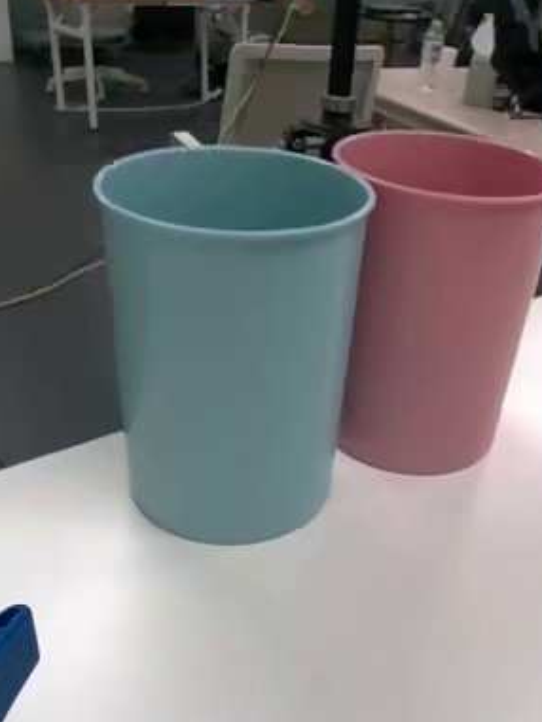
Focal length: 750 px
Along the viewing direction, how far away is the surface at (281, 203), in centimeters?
52.2 cm
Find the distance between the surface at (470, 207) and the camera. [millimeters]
453 mm
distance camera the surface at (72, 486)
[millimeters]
544 mm
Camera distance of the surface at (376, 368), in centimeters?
53.2 cm
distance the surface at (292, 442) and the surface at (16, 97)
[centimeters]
534.2 cm
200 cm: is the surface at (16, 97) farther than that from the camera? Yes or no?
Yes
